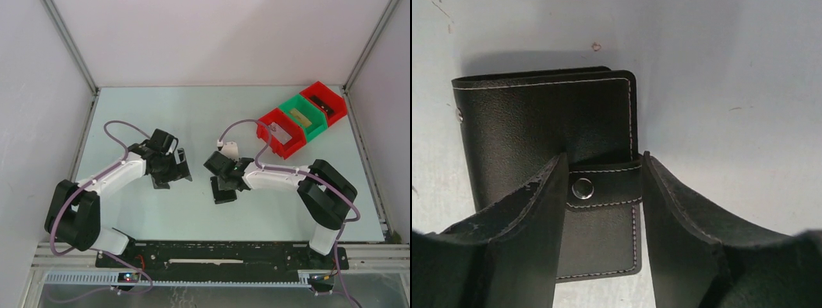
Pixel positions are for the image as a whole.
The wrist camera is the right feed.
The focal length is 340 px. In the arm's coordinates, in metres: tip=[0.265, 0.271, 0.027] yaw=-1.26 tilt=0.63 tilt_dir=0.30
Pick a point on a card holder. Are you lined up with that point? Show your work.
Card holder: pixel (539, 126)
Where the gripper would land if it went straight down: (603, 160)
Offset right in the image ≈ -0.028 m
Offset up in the image ≈ 0.016 m
Image right, in the arm's axes = (cos(yaw), sin(yaw)) = (cos(-1.26), sin(-1.26)) = (0.306, -0.952)
Image up, in the arm's axes = (-sin(yaw), cos(yaw)) = (0.952, 0.306)
Move = offset right * image right + offset up * image up = -0.028 * (0.306, -0.952) + 0.016 * (0.952, 0.306) = (0.007, 0.032) m
New position = tip + move = (0.265, 0.271) + (0.007, 0.032) = (0.272, 0.303) m
Length of the move = sqrt(0.007^2 + 0.032^2) = 0.033 m
Lined up (within 0.02 m)? 0.033 >= 0.02, so no
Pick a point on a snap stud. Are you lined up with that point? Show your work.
Snap stud: pixel (583, 188)
Where the gripper would land if it went straight down: (603, 160)
Offset right in the image ≈ -0.009 m
Offset up in the image ≈ -0.013 m
Image right, in the arm's axes = (cos(yaw), sin(yaw)) = (cos(-1.26), sin(-1.26)) = (0.306, -0.952)
Image up, in the arm's axes = (-sin(yaw), cos(yaw)) = (0.952, 0.306)
Move = offset right * image right + offset up * image up = -0.009 * (0.306, -0.952) + (-0.013) * (0.952, 0.306) = (-0.015, 0.005) m
New position = tip + move = (0.265, 0.271) + (-0.015, 0.005) = (0.250, 0.276) m
Length of the move = sqrt((-0.015)^2 + 0.005^2) = 0.016 m
Lined up (within 0.02 m)? 0.016 < 0.02, so yes
